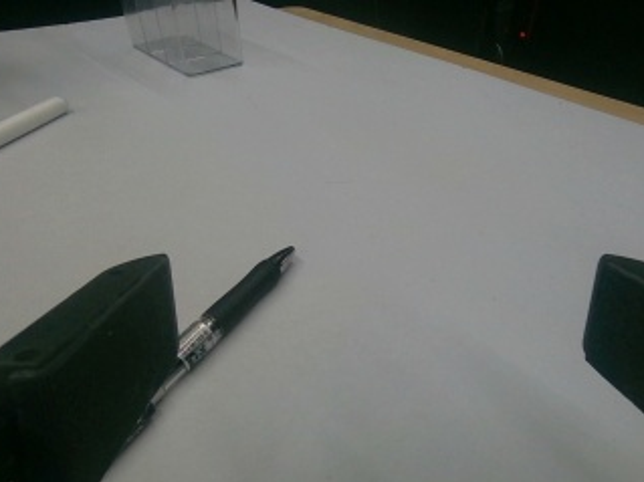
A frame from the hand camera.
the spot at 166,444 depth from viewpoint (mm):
140
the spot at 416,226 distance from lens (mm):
230
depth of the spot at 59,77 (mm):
393
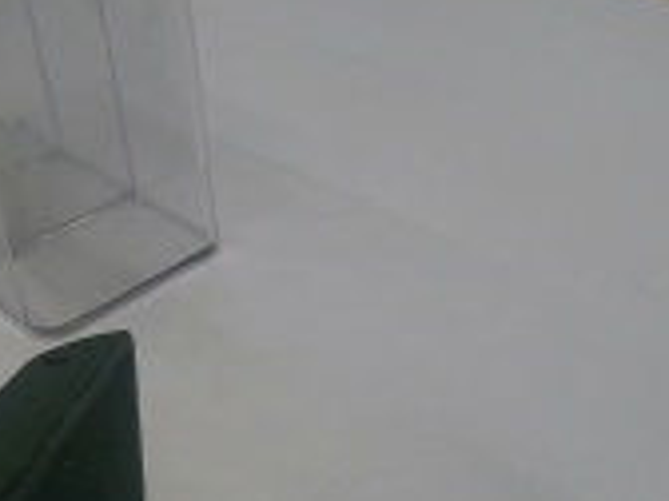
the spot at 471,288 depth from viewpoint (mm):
231
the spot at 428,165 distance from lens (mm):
287
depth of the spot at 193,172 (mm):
228
